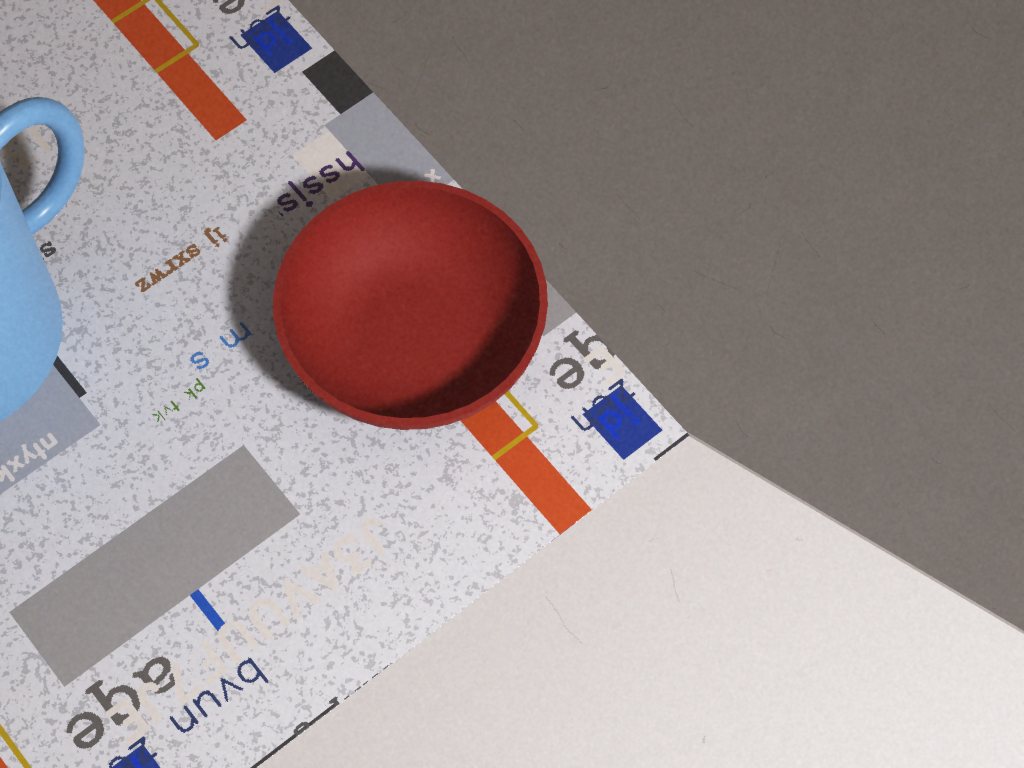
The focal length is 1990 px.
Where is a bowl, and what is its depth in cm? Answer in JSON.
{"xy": [410, 304], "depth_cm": 76.9}
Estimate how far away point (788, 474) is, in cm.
175.1
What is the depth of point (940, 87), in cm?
192.0
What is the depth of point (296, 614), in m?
0.721
